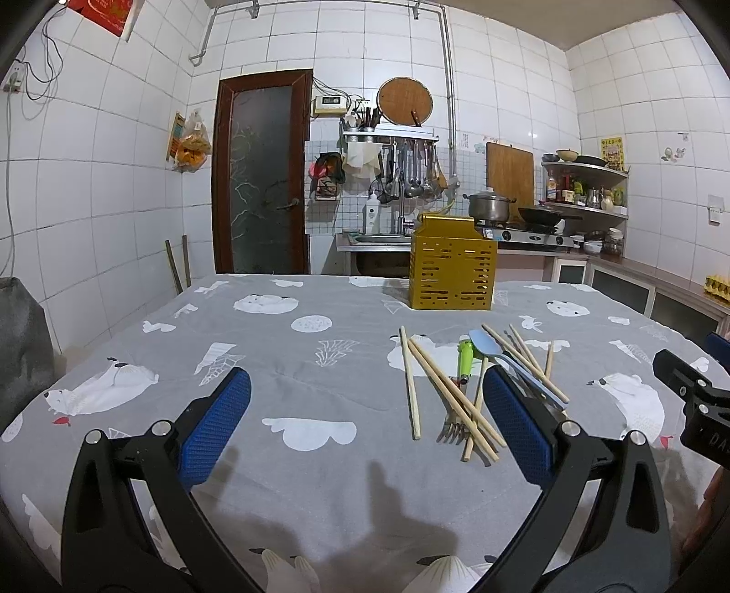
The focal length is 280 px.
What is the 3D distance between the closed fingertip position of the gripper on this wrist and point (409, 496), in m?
0.107

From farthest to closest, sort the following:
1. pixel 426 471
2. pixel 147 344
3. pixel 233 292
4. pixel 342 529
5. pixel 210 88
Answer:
pixel 210 88 → pixel 233 292 → pixel 147 344 → pixel 426 471 → pixel 342 529

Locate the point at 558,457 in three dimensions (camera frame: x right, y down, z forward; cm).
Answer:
(5.2, 4.5, 5.3)

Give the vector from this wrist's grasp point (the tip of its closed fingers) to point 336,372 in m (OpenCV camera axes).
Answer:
(-0.030, 0.054, 0.166)

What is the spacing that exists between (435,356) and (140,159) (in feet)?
5.402

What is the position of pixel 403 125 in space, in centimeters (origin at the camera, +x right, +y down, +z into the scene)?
(24.4, -104.8, 156.2)

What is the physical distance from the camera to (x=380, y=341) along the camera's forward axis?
372 millimetres

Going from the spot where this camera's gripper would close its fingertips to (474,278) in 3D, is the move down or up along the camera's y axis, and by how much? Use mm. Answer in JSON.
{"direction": "up", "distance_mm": 56}

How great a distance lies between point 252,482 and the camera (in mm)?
151

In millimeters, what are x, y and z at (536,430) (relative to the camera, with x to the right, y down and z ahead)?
(49, 40, 62)

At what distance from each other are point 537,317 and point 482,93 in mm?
1924

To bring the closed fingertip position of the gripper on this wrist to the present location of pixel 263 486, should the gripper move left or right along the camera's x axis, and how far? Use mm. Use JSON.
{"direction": "left", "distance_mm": 69}

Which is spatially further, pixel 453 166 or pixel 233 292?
pixel 453 166

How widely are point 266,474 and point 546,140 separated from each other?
253.2 centimetres

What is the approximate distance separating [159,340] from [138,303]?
3.915ft

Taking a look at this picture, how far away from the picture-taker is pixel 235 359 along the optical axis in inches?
12.20

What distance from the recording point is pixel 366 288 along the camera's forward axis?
58.5cm

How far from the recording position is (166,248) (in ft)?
4.613

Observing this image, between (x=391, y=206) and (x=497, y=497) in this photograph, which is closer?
(x=497, y=497)

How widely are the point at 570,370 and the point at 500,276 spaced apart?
3.920ft

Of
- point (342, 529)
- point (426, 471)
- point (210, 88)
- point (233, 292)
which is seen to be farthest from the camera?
point (210, 88)

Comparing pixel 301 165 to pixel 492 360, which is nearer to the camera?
pixel 492 360

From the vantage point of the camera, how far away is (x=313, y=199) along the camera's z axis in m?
1.601

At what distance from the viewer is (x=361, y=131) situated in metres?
1.495

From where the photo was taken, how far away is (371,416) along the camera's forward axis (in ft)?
0.755

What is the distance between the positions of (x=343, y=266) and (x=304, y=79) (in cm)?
129.3

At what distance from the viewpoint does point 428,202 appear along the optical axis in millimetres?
1698
